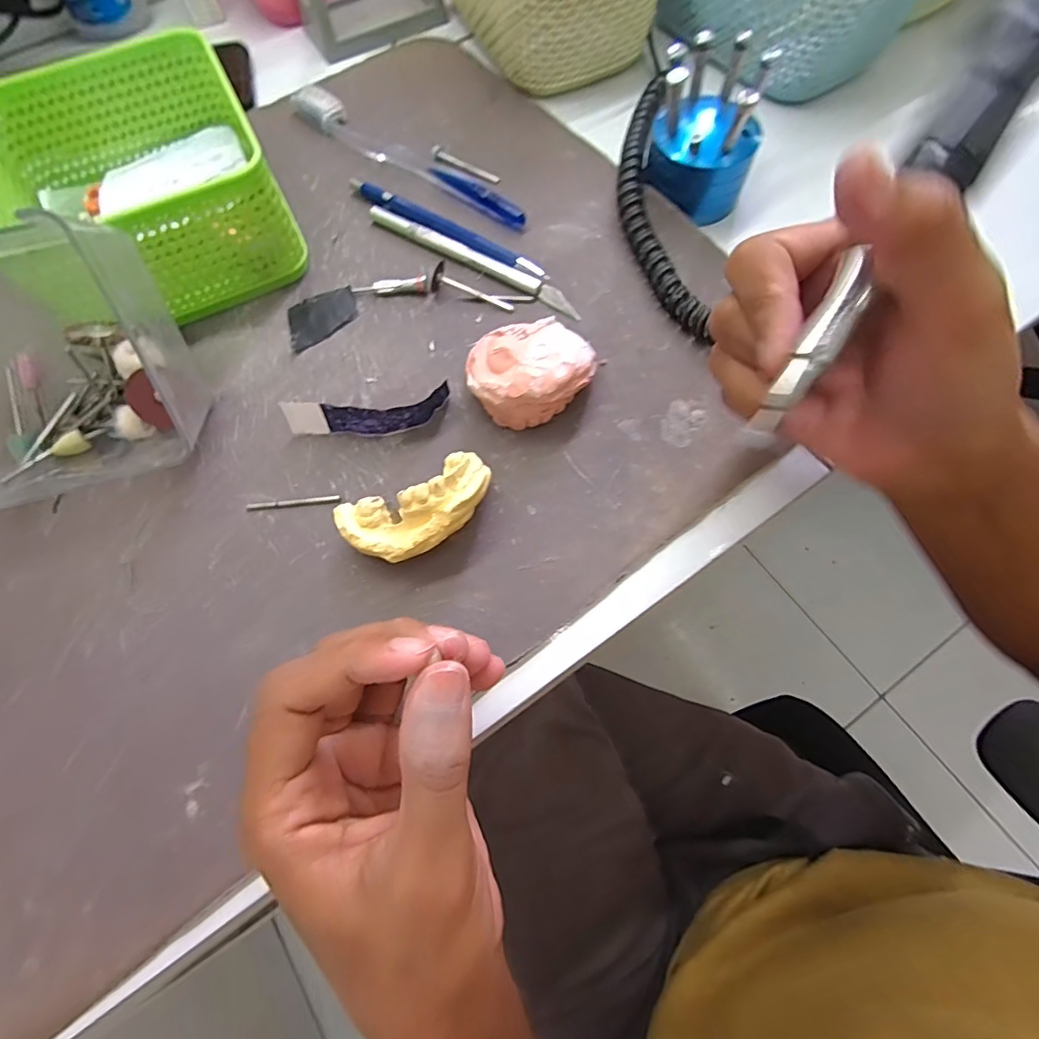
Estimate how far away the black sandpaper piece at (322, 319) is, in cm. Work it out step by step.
Edges: (289, 333), (356, 299)
Real size across the view ≈ 4.1 cm
Size in the image = √((356 − 289)² + (333 − 299)²) = 75 px
Focal length ≈ 530 px
Depth = focal length × real size / size in the image = 530 × 4.1 / 75 = 29.0 cm
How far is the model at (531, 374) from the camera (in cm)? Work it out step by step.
Edges: (488, 416), (586, 341)
Real size across the view ≈ 6.1 cm
Size in the image = √((586 − 488)² + (416 − 341)²) = 123 px
Depth = focal length × real size / size in the image = 530 × 6.1 / 123 = 26.3 cm
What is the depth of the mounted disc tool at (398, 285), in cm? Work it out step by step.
Edges: (352, 292), (444, 263)
Real size across the view ≈ 5.3 cm
Size in the image = √((444 − 352)² + (292 − 263)²) = 96 px
Depth = focal length × real size / size in the image = 530 × 5.3 / 96 = 29.3 cm
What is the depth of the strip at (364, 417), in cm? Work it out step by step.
Edges: (286, 420), (448, 398)
Real size across the view ≈ 8.0 cm
Size in the image = √((448 − 286)² + (420 − 398)²) = 163 px
Depth = focal length × real size / size in the image = 530 × 8.0 / 163 = 26.0 cm
